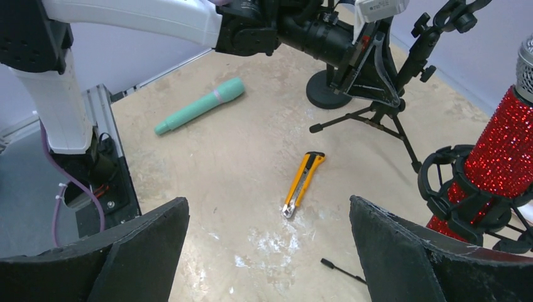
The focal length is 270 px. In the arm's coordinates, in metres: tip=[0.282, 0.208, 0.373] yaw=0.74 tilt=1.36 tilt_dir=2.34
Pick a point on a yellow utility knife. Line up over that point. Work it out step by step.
Yellow utility knife: pixel (313, 157)
Where the gripper would land: (304, 280)
Gap right in the image ≈ 0.034 m
Gap up in the image ≈ 0.218 m
Image right, in the arm's axes = (cos(yaw), sin(yaw)) = (cos(0.74), sin(0.74)) = (0.738, 0.674)
Image up, in the arm's axes = (-sin(yaw), cos(yaw)) = (-0.674, 0.738)
Move = gap right · image right + gap up · image up = 0.034 · (0.738, 0.674) + 0.218 · (-0.674, 0.738) = (-0.122, 0.184) m
New position = tip + move = (0.282, 0.208) + (-0.122, 0.184) = (0.160, 0.392) m
Distance to move = √((-0.122)² + 0.184²) = 0.221 m
Lined up before moving (within 0.02 m)? 0.221 ≥ 0.02, so no
